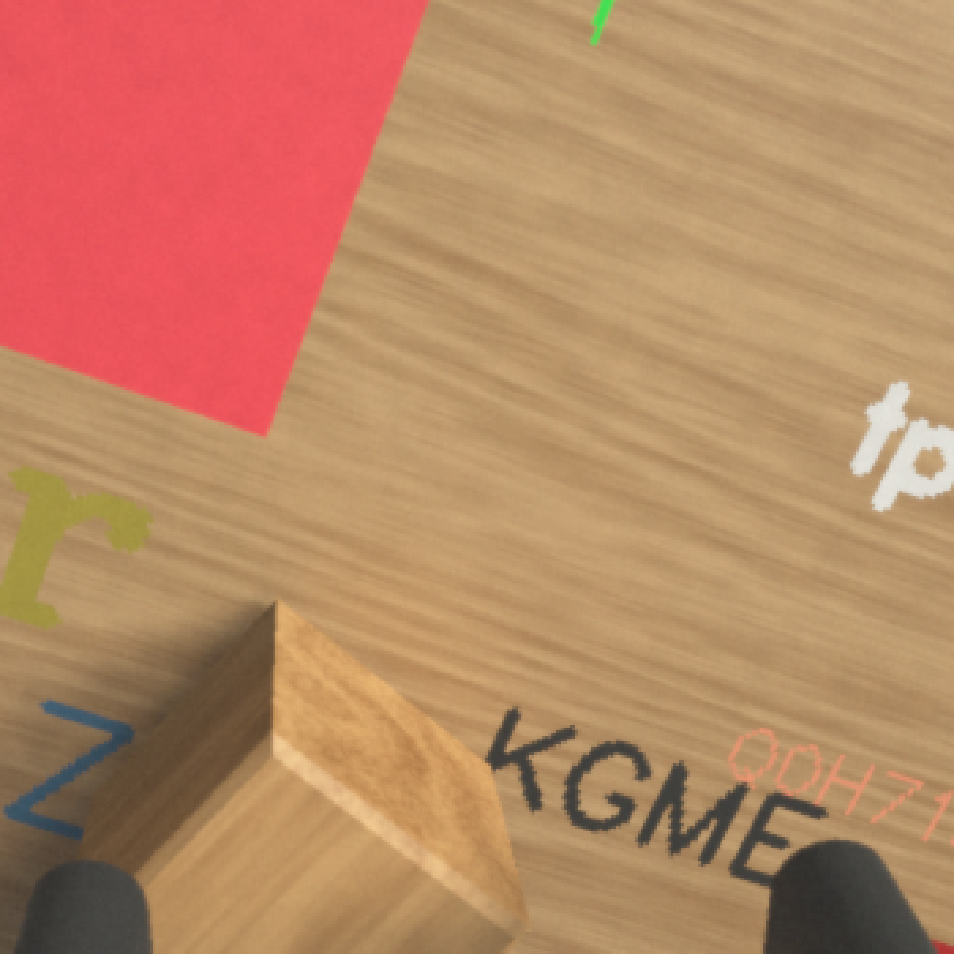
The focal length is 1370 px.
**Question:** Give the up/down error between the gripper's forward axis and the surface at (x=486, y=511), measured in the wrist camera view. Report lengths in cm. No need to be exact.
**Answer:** 2cm up

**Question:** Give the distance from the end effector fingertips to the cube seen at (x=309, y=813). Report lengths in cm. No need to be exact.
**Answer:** 2cm

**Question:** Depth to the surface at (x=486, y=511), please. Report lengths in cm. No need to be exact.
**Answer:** 16cm

